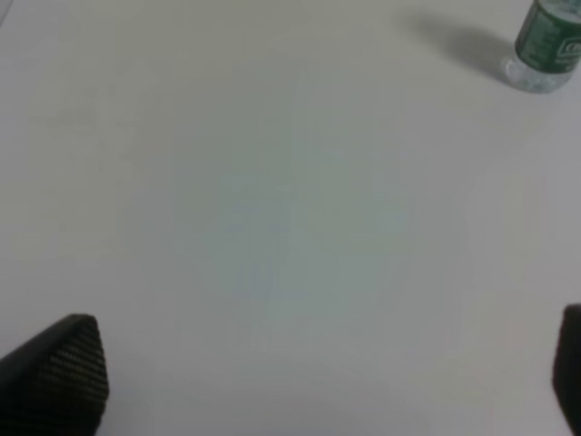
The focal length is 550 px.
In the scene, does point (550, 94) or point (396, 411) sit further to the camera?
point (550, 94)

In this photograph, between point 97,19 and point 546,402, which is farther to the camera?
point 97,19

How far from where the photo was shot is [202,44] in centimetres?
49.5

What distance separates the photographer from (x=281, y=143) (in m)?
0.421

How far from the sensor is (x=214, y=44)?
496 mm

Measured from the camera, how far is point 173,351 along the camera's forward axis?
0.310 m

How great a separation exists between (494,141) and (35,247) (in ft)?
1.115

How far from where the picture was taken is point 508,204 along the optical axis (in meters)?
0.394

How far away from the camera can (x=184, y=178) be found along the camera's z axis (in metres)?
0.392

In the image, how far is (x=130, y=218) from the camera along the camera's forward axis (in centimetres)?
36.7

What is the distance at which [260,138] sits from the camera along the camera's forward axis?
16.64 inches

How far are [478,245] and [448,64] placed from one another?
20.1 centimetres

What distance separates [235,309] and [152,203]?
0.330 feet

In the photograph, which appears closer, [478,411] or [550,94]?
[478,411]

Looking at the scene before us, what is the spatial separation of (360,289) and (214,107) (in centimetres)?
19.7

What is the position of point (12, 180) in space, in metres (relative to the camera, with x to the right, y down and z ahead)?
(-0.194, -0.028, 0.381)

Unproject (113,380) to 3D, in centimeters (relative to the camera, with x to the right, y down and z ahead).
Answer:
(-9.7, 8.5, 29.7)

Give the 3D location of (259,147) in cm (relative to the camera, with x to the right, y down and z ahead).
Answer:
(-2.8, -5.6, 41.6)

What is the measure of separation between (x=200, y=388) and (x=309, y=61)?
306 mm

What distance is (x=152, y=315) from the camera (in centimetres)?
32.3

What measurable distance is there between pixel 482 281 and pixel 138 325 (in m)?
0.213
